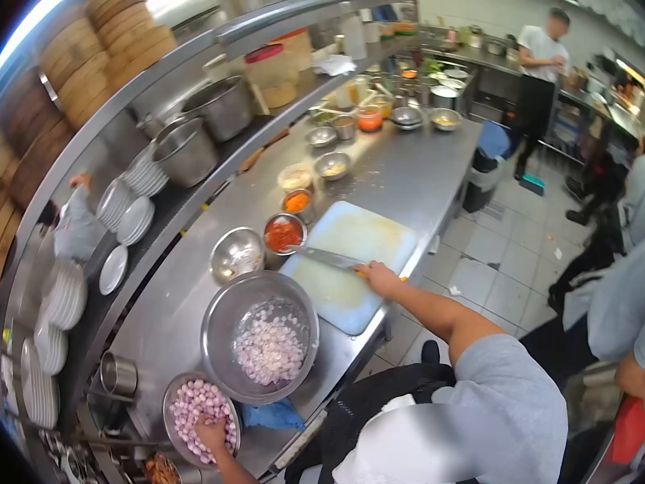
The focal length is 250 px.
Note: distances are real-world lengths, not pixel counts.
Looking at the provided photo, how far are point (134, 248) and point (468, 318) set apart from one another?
2.082 ft

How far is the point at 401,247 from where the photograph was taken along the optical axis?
0.739 metres

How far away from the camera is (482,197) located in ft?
5.222

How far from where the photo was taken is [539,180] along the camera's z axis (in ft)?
4.831

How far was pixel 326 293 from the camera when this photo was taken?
29.10 inches

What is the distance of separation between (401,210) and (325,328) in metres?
0.488

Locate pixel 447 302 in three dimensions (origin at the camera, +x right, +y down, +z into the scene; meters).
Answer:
(0.240, 0.118, 0.426)

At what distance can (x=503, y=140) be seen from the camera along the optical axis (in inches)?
47.53

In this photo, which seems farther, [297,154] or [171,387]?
[297,154]

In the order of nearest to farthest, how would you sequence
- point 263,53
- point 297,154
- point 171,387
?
point 263,53
point 171,387
point 297,154

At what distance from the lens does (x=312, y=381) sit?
2.175 ft

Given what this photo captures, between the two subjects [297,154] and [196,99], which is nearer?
[196,99]

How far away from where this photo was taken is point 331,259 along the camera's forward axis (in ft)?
2.560

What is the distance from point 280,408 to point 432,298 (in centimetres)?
52.4

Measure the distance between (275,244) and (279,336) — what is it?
324 mm

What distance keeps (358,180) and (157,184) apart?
2.442 ft

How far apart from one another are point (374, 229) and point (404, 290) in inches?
11.02

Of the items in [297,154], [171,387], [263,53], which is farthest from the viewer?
[297,154]

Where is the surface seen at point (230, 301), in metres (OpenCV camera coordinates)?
(-0.290, 0.187, 0.729)

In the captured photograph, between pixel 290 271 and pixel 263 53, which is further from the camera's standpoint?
pixel 290 271

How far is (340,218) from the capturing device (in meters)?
0.837

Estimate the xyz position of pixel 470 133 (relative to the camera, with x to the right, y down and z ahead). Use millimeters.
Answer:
(765, -571, 1042)

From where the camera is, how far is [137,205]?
0.410m
